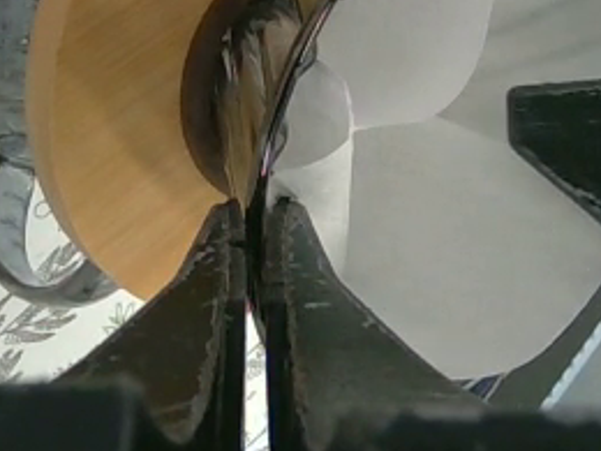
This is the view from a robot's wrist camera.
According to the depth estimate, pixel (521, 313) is 194 mm from the camera.
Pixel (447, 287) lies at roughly 187 mm from the camera.
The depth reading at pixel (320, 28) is 140 mm.
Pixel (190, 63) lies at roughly 189 mm from the camera.
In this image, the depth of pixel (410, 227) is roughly 183 mm.
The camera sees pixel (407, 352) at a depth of 90 mm.
